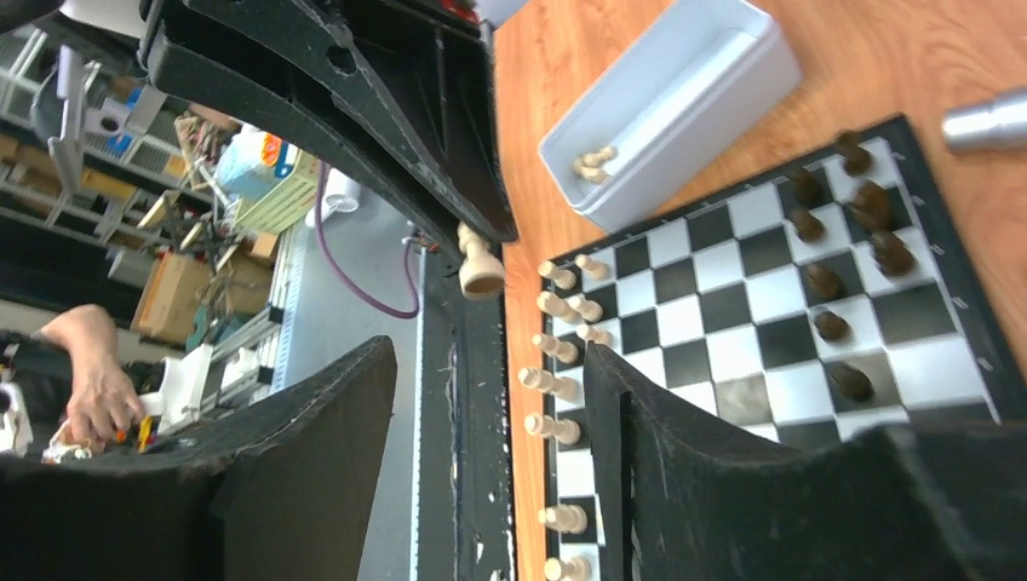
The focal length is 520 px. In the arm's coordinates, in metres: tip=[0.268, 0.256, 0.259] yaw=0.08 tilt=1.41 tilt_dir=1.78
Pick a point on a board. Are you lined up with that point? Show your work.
Board: at (707, 299)
Spot straight below the gripper: (754, 459)
Offset right in the picture ≈ -0.007 m
Offset up in the picture ≈ 0.106 m
Picture right, in the arm's axes = (cos(yaw), sin(yaw)) = (cos(0.08), sin(0.08)) = (0.997, 0.080)
Picture up, in the arm's axes = (-sin(yaw), cos(yaw)) = (-0.080, 0.997)
Move = offset right * picture right + offset up * picture up = -0.007 * (0.997, 0.080) + 0.106 * (-0.080, 0.997) = (-0.015, 0.105) m
Goal = tip + move = (0.268, 0.256) + (-0.015, 0.105) = (0.253, 0.361) m
Distance to move = sqrt((-0.015)^2 + 0.105^2) = 0.106 m
Lined up (within 0.02 m)? 0.106 >= 0.02, so no
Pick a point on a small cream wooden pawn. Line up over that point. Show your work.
Small cream wooden pawn: at (544, 426)
Spot straight below the gripper: (754, 459)
Offset right in the picture ≈ -0.124 m
Offset up in the picture ≈ 0.031 m
Picture right, in the arm's axes = (cos(yaw), sin(yaw)) = (cos(0.08), sin(0.08)) = (0.997, 0.080)
Picture up, in the arm's axes = (-sin(yaw), cos(yaw)) = (-0.080, 0.997)
Move = offset right * picture right + offset up * picture up = -0.124 * (0.997, 0.080) + 0.031 * (-0.080, 0.997) = (-0.126, 0.021) m
Goal = tip + move = (0.268, 0.256) + (-0.126, 0.021) = (0.142, 0.277) m
Distance to move = sqrt((-0.126)^2 + 0.021^2) = 0.128 m
Lined up before the move (within 0.02 m)? 0.128 >= 0.02, so no
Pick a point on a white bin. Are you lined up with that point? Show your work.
White bin: at (711, 93)
Spot straight below the gripper: (754, 459)
Offset right in the picture ≈ 0.037 m, after correcting for the viewing angle (in raw pixels, the point is left of the landing spot)
Offset up in the picture ≈ 0.237 m
Picture right, in the arm's axes = (cos(yaw), sin(yaw)) = (cos(0.08), sin(0.08)) = (0.997, 0.080)
Picture up, in the arm's axes = (-sin(yaw), cos(yaw)) = (-0.080, 0.997)
Move = offset right * picture right + offset up * picture up = 0.037 * (0.997, 0.080) + 0.237 * (-0.080, 0.997) = (0.018, 0.239) m
Goal = tip + move = (0.268, 0.256) + (0.018, 0.239) = (0.286, 0.495) m
Distance to move = sqrt(0.018^2 + 0.239^2) = 0.240 m
Lined up (within 0.02 m)? 0.240 >= 0.02, so no
